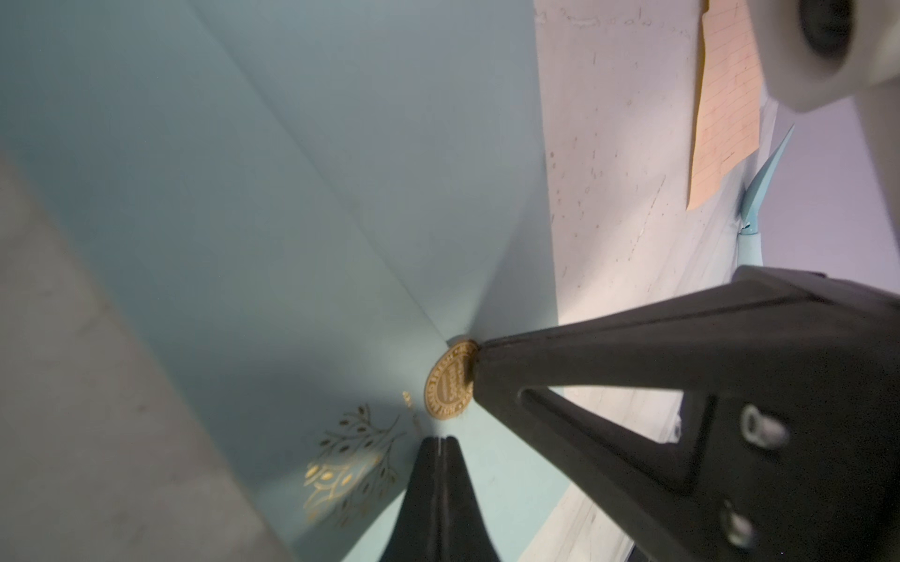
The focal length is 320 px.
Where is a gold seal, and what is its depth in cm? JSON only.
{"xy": [448, 385], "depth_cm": 9.8}
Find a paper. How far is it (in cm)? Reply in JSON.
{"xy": [726, 139], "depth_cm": 23.4}
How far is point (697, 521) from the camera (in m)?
0.07
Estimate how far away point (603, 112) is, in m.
0.12
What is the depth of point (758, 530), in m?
0.06
